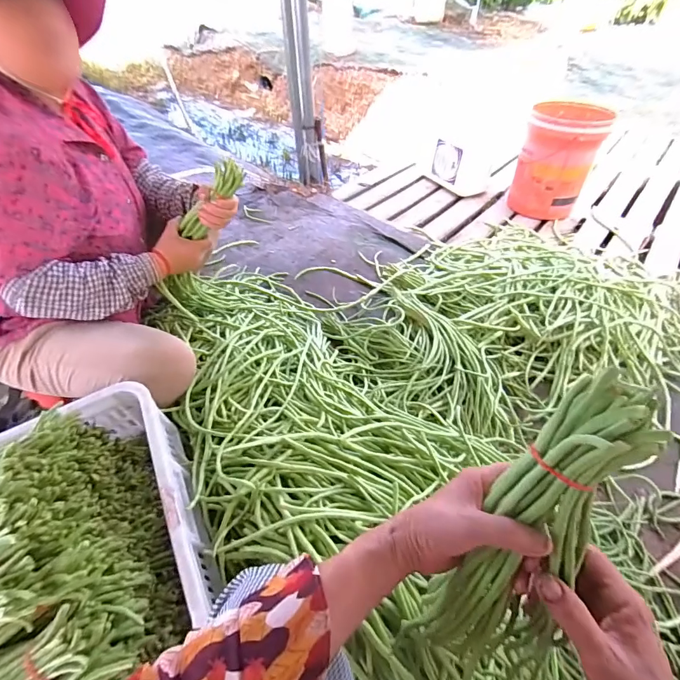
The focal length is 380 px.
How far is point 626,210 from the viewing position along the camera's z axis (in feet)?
5.271

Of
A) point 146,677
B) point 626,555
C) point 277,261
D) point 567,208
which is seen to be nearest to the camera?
point 146,677

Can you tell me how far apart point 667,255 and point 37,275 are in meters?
1.834

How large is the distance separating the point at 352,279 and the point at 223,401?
652mm

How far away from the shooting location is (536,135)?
141.8 centimetres

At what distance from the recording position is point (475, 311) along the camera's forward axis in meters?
1.018

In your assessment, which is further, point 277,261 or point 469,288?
point 277,261

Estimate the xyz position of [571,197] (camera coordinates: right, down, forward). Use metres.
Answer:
(0.902, -0.557, 1.497)

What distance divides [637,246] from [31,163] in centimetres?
177.2

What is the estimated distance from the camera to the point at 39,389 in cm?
76.6

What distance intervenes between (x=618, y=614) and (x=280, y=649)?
9.34 inches

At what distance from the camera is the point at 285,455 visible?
0.629m

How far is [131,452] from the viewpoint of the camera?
0.677 meters

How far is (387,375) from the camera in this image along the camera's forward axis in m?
0.941

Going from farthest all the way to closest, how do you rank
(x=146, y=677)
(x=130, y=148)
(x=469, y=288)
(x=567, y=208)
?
(x=567, y=208) → (x=469, y=288) → (x=130, y=148) → (x=146, y=677)

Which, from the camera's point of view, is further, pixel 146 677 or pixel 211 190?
pixel 211 190

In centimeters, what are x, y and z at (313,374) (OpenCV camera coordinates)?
(-5.6, 7.3, 81.3)

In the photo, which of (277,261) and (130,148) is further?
(277,261)

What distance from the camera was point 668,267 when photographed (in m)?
1.326

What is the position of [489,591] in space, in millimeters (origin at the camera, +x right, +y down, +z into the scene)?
(114, 193, 293)

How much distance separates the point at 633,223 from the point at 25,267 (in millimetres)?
1931

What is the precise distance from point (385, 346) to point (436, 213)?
0.848 metres

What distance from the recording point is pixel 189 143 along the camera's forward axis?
2.034 metres
